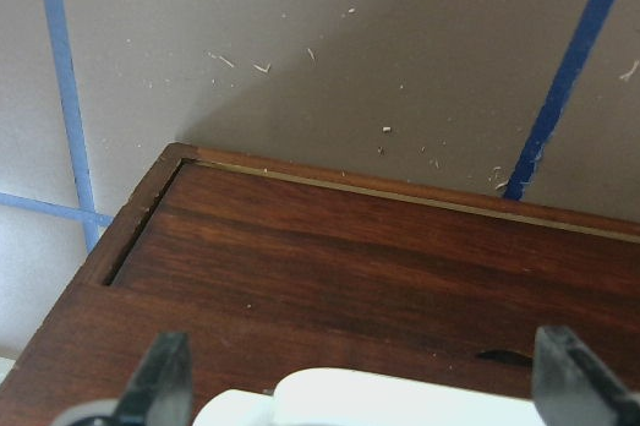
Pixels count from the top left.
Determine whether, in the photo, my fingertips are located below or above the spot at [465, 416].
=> above
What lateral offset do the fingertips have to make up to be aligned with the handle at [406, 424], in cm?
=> right by 1.5 cm
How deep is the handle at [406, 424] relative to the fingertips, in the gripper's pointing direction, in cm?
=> 0.7 cm
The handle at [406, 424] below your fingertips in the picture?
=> yes
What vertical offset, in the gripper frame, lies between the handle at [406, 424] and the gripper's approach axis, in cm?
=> down by 3.2 cm
